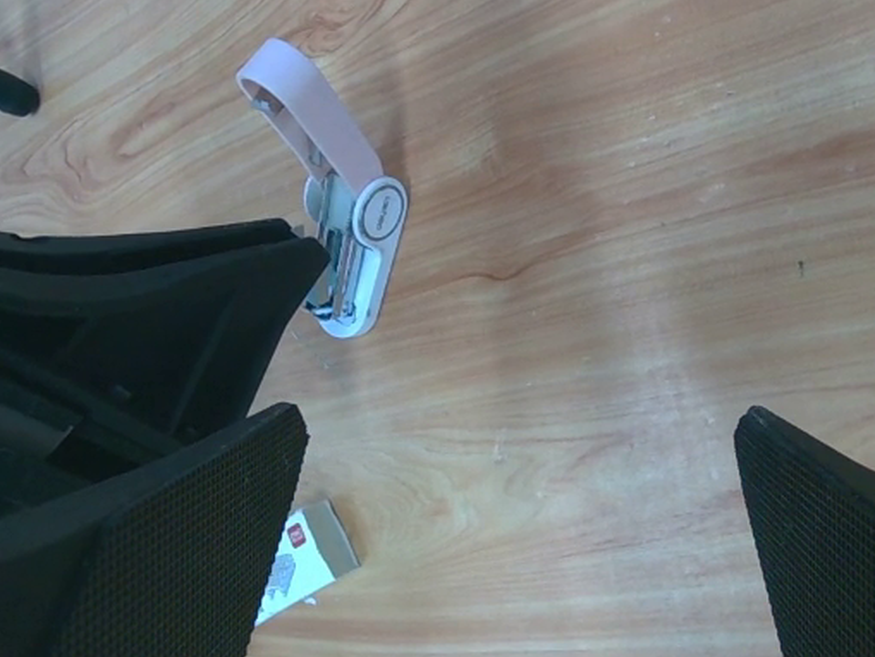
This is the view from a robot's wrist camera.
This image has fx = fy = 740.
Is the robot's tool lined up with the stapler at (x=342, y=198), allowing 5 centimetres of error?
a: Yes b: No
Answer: b
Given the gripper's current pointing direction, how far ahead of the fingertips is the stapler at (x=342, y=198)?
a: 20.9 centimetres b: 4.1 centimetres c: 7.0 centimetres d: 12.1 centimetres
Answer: d
